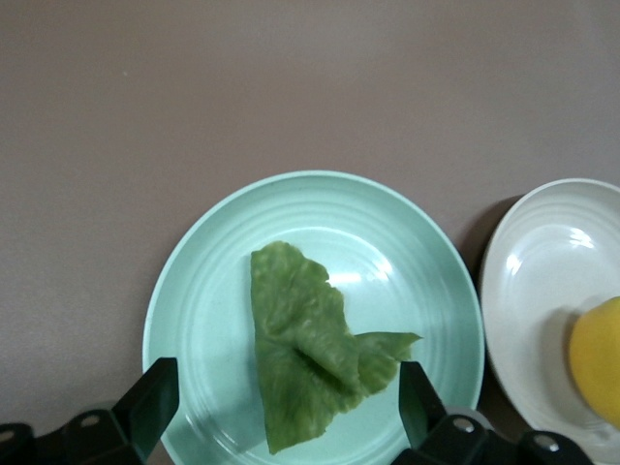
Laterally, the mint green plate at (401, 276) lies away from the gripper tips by 6.8 cm right.
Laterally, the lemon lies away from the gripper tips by 19.1 cm right.
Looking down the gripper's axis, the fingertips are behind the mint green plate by 8.4 cm.
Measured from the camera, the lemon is 23.9 cm away.
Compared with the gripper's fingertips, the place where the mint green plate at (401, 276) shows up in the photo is higher.
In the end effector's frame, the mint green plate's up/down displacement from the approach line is 2.9 cm up.
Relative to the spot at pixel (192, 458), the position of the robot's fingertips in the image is higher.
